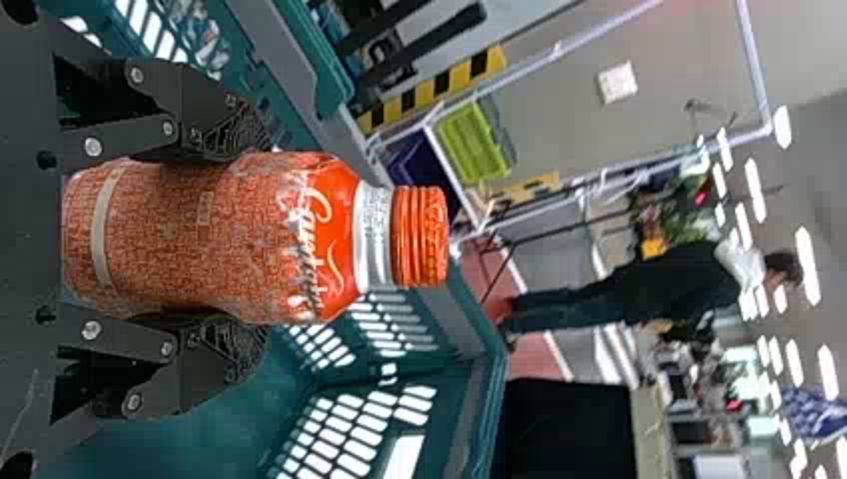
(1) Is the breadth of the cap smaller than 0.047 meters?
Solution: Yes.
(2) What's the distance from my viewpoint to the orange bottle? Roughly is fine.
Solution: ~0.13 meters.
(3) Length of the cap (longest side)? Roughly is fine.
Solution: ~0.03 meters.
